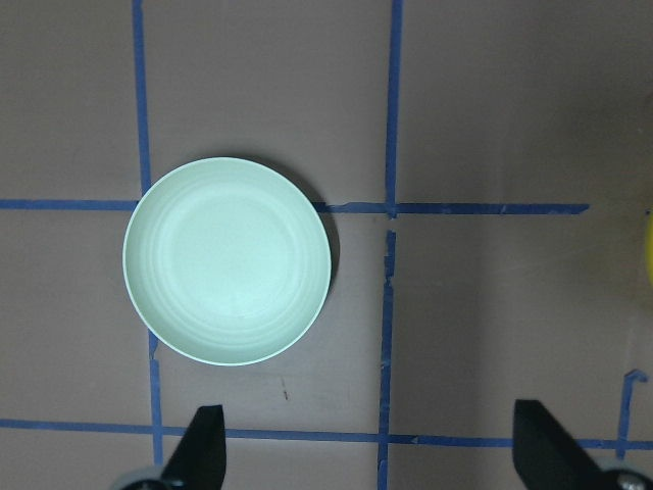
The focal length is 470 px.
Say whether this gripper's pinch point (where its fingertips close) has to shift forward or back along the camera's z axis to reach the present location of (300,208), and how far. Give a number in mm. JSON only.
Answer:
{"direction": "forward", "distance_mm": 284}

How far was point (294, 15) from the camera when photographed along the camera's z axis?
436mm

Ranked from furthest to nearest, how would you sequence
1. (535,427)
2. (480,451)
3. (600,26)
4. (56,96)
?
(480,451) → (56,96) → (600,26) → (535,427)

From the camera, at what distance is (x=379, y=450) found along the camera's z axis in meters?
0.498

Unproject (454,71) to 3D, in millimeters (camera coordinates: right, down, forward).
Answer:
(115, -161, 435)

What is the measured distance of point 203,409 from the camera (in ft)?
0.477

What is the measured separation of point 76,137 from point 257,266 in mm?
220

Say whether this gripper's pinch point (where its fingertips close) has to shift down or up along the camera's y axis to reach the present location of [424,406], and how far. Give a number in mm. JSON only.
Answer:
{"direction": "down", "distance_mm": 107}

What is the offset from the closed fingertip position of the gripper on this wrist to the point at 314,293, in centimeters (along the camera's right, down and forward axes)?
(-2.6, -1.2, 29.6)

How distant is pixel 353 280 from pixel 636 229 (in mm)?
272

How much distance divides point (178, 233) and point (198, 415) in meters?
0.350

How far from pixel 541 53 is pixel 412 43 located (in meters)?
0.116

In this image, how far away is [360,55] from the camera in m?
0.438

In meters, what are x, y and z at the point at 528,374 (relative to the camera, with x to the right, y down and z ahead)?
(0.200, 0.128, 0.475)

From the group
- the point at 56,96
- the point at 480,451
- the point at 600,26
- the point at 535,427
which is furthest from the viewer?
the point at 480,451

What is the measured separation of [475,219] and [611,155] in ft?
0.444

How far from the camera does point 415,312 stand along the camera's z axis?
1.551 ft

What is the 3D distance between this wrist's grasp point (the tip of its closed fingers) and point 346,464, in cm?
38.4

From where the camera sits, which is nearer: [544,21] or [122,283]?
[544,21]

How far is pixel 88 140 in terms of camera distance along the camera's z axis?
466 millimetres

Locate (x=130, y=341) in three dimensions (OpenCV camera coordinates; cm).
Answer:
(-20.8, 9.9, 49.5)

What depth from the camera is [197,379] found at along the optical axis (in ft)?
1.632

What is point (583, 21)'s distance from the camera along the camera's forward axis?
1.384ft

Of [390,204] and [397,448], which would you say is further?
[397,448]

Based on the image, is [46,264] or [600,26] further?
[46,264]

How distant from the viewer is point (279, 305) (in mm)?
474

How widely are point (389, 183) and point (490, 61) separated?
142 millimetres
